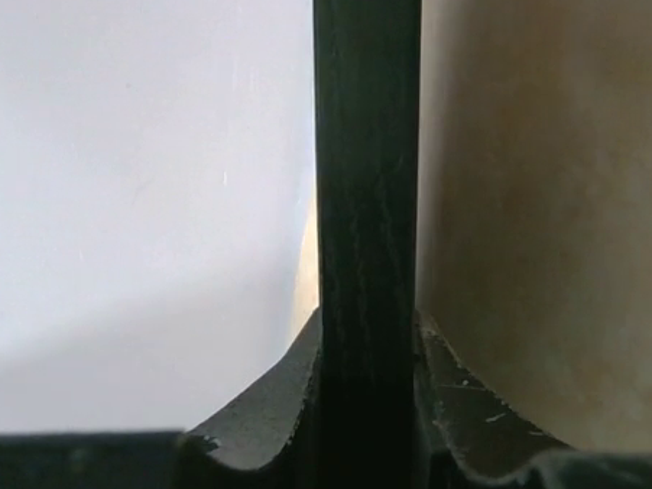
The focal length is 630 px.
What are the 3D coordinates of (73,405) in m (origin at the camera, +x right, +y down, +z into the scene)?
(-0.321, 0.206, 0.820)

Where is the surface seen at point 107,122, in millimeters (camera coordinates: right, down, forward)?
(-207, -117, 612)

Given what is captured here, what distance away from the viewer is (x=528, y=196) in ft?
1.03

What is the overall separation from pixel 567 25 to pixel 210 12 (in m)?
0.38

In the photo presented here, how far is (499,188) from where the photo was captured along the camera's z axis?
34.0cm

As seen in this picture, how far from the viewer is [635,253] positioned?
0.24 m

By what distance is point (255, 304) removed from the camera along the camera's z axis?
0.79 meters

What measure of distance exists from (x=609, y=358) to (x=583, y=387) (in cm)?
2.4

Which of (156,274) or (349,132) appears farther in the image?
(156,274)

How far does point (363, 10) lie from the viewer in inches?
3.53

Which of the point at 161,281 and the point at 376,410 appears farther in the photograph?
the point at 161,281

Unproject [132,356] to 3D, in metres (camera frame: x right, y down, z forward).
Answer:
(-0.238, 0.139, 0.793)

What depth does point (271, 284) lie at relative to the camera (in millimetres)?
775

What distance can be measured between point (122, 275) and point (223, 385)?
0.756ft

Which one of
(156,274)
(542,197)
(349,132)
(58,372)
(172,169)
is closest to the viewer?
(349,132)

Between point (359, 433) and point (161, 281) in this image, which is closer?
point (359, 433)

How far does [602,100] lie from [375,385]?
0.21m

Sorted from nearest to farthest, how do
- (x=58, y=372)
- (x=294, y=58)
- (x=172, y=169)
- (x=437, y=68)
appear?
(x=437, y=68) < (x=294, y=58) < (x=172, y=169) < (x=58, y=372)

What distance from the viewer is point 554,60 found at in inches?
11.42

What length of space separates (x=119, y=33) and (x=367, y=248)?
54.0 centimetres

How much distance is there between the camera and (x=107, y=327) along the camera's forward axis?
0.76 meters

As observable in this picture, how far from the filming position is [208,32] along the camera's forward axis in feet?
1.91
